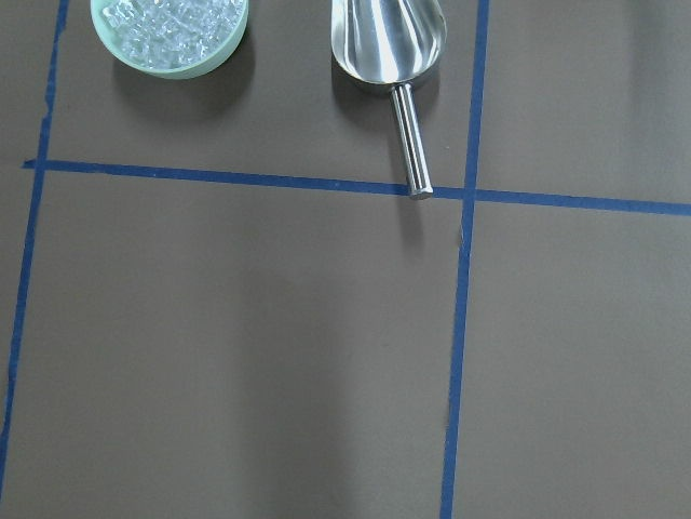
I want to know how far point 333,462 is from the camera. Use millimeters.
Answer:
About 433 millimeters.
For this image, is point 67,21 less than 300 millimeters away from the camera? Return a boolean.
Answer:
False
How far is it from point 191,420 over to point 177,484 (millimeters)?
Answer:
About 57 millimeters.
Checking: how far is point 262,270 from my camera right now (millimeters)?
Answer:
About 450 millimeters.
What is the direct line distance between point 642,412 and point 278,196 (millimeters)?
Answer:
About 365 millimeters.
So how far away from us is point 278,196 in this picture (millimeters)?
Answer:
About 454 millimeters.
Under 1000 millimeters from the camera, point 177,484? Return a boolean.
Answer:
True
